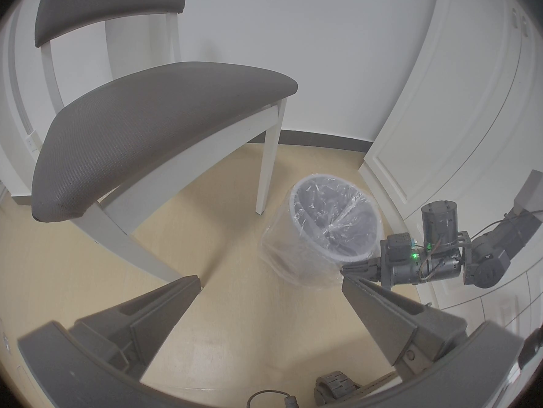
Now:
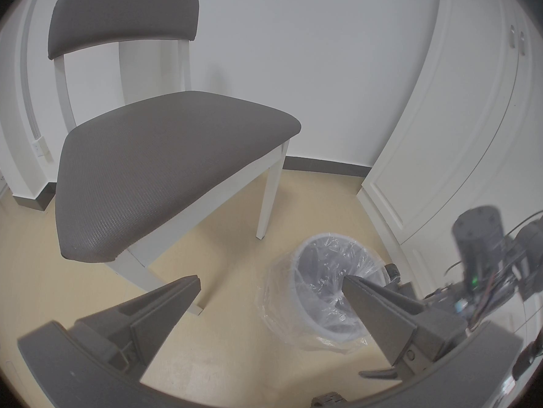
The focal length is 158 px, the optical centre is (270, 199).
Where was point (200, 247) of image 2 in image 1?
[198, 224]
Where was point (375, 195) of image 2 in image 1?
[377, 169]
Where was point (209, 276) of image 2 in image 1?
[209, 253]
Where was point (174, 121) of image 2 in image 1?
[160, 82]
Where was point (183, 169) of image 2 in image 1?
[163, 114]
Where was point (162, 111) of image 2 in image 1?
[149, 77]
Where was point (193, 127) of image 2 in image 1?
[179, 83]
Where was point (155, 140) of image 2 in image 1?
[138, 97]
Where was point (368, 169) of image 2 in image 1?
[369, 144]
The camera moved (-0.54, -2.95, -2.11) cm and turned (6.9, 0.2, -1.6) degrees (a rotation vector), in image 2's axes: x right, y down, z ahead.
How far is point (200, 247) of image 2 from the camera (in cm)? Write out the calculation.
In image 1: (198, 224)
Lens distortion: small
With the camera's turn undone = (198, 224) rotated by (-6.9, -0.2, 1.6) degrees = (194, 242)
Disparity in x = 194 − 200 = -6 px, too small to triangulate
Depth ≈ 51.9 cm
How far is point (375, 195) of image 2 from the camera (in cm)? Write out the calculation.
In image 1: (377, 169)
Lens distortion: too large to triangulate
Depth ≈ 72.6 cm
